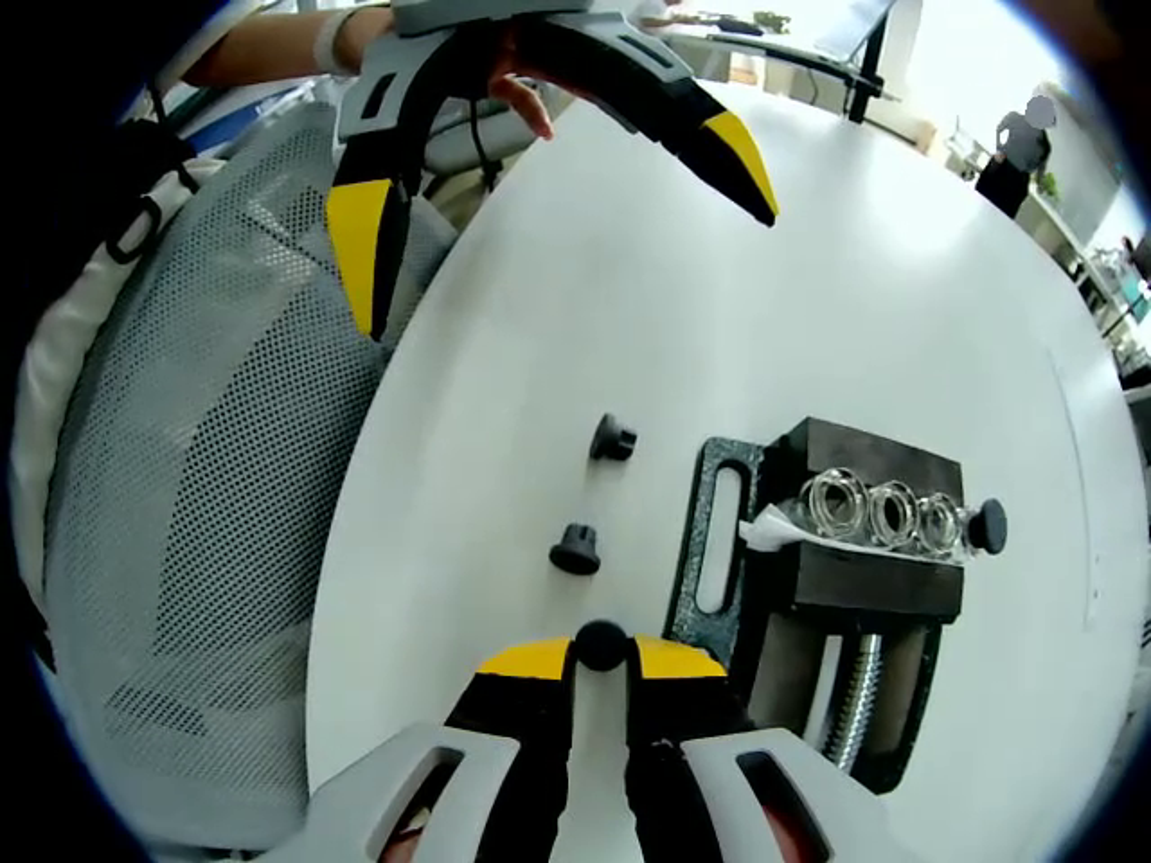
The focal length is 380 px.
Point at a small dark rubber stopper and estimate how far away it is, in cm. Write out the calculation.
Pixel: (572, 556)
Endpoints: (574, 524), (574, 574)
Size in pixels = 574 - 524 = 50 px
True size ≈ 1.9 cm
Distance = focal length × true size / size in pixels = 380 × 1.9 / 50 = 14.4 cm
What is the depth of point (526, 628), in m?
0.136
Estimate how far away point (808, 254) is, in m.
0.194
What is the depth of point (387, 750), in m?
0.045
